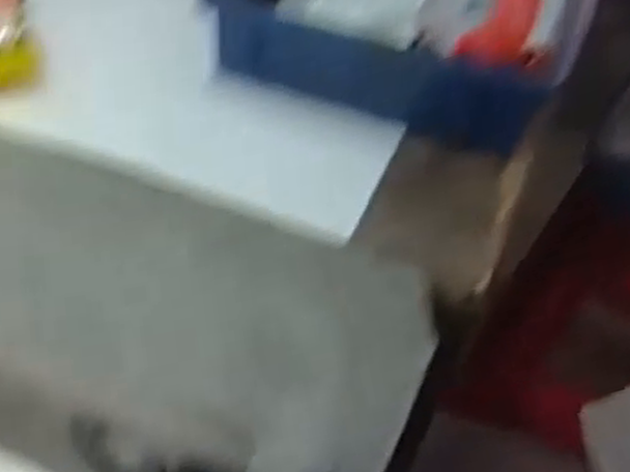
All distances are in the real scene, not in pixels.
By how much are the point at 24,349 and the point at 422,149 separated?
0.38 meters

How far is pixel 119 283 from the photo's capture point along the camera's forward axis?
1.818ft

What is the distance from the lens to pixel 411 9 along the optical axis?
743 mm

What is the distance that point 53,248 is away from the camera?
1.847ft

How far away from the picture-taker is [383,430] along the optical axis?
0.47m

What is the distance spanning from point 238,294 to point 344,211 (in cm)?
21.9

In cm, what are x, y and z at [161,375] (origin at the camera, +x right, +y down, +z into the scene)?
(-9.2, 8.3, 48.3)

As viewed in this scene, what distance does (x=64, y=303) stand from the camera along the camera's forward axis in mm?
528

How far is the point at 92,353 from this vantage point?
1.600 feet

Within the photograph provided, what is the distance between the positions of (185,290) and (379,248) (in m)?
0.14

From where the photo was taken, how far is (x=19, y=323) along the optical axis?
50.3cm

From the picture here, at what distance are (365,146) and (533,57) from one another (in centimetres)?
14.6

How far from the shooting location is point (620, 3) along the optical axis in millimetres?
1443

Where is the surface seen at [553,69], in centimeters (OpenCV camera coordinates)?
(18.3, -13.0, 71.8)

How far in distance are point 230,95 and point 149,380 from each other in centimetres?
34.7

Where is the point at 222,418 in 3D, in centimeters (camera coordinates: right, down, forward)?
(-5.4, 10.6, 47.3)

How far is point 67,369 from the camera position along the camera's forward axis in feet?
1.55
